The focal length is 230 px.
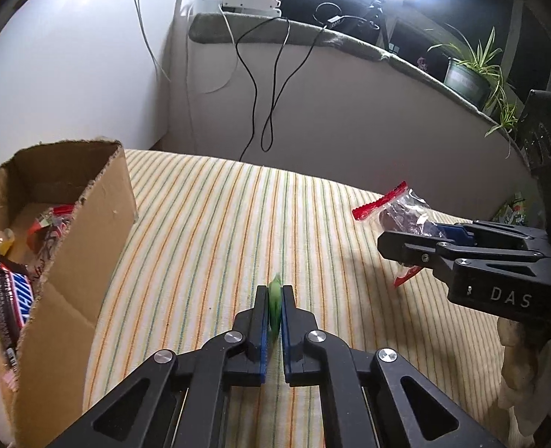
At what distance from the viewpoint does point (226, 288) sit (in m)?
0.135

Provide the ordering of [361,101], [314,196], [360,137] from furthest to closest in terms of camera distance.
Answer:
1. [360,137]
2. [361,101]
3. [314,196]

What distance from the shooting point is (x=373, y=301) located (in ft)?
0.486

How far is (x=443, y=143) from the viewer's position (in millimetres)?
456

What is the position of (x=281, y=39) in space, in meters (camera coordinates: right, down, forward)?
(0.014, -0.380, 0.354)

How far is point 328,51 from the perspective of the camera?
0.361 meters

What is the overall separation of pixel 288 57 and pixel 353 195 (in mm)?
355

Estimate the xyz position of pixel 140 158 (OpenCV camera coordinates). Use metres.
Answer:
(-0.145, -0.073, 0.207)

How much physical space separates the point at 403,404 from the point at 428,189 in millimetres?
691

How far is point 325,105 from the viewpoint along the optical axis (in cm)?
44.9

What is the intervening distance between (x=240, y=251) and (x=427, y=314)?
0.528 ft

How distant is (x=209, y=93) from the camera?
1.484 ft

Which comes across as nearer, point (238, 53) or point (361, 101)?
point (238, 53)

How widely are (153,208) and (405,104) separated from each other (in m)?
0.542

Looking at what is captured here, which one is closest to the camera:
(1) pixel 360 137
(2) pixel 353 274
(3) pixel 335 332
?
(3) pixel 335 332

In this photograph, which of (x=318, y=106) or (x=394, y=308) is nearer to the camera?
(x=394, y=308)

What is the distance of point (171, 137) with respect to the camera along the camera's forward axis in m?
0.526

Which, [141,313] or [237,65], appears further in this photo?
[237,65]

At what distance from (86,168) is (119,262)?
0.079 metres

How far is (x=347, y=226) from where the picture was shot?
0.646 ft

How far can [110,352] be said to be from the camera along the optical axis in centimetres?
8.7

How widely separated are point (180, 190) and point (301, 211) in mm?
109

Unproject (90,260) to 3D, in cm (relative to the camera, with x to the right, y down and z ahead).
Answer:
(-9.6, 1.8, 8.8)
